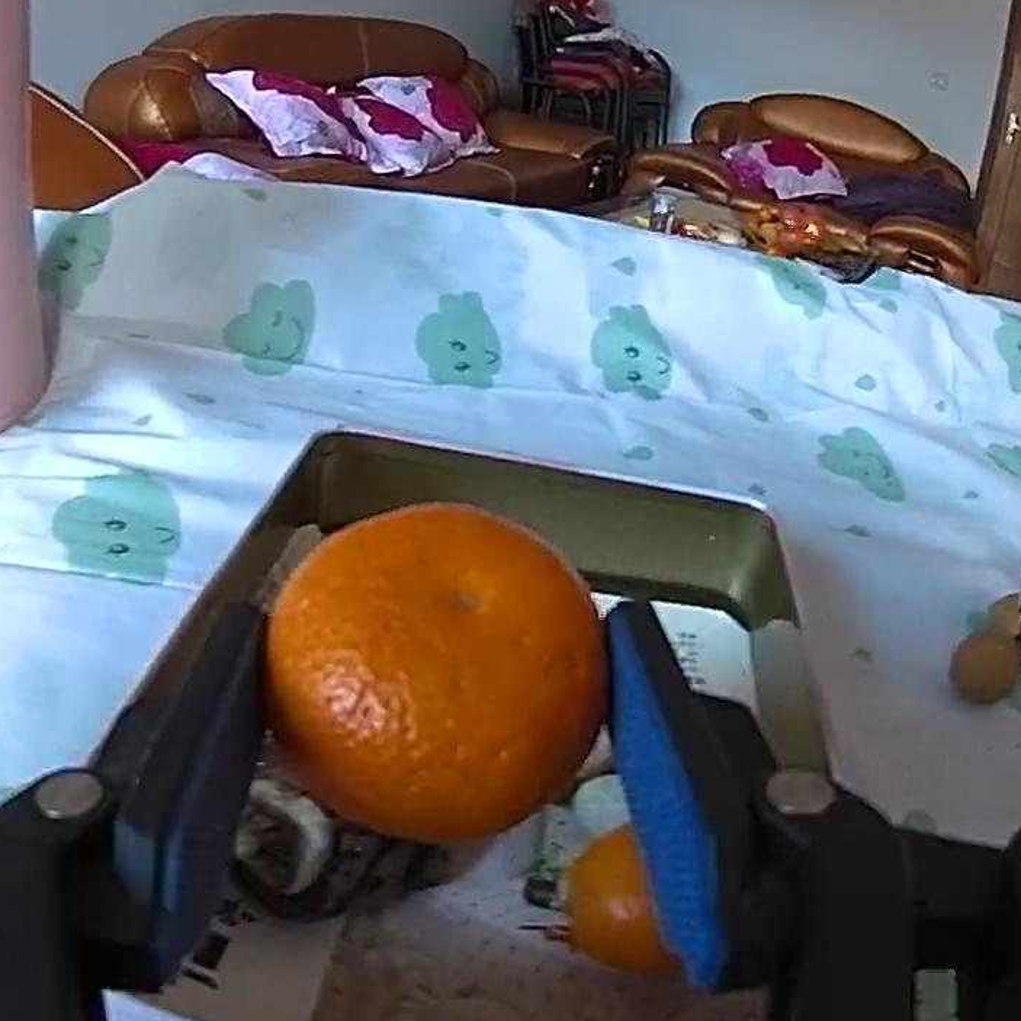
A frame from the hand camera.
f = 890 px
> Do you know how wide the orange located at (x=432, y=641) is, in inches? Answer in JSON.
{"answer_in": 1.7}
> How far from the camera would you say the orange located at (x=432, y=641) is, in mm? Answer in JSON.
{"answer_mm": 102}
